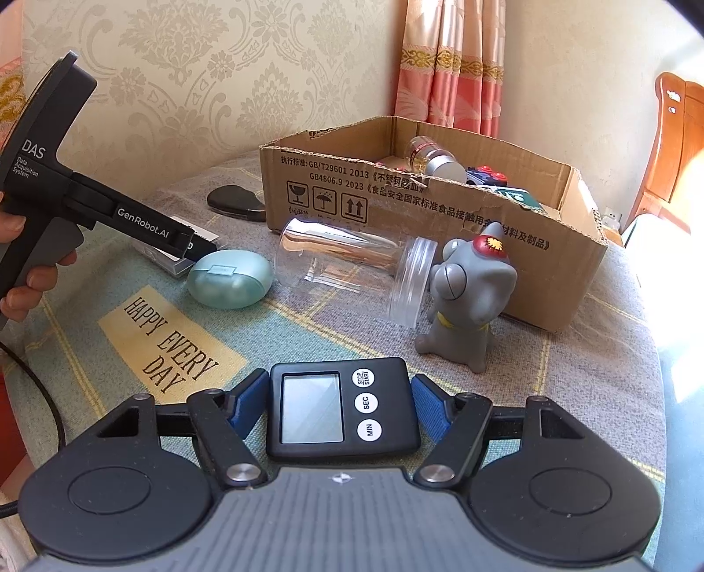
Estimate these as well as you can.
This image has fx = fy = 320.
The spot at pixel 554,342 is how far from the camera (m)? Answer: 0.192 m
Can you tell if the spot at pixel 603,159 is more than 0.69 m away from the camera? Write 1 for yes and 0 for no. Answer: 1
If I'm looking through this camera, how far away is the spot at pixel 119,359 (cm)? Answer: 17.3 cm
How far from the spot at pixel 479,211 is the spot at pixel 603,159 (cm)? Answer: 138.8 cm
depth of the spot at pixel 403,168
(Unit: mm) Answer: 387 mm
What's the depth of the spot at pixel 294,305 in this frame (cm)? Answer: 21.5 cm
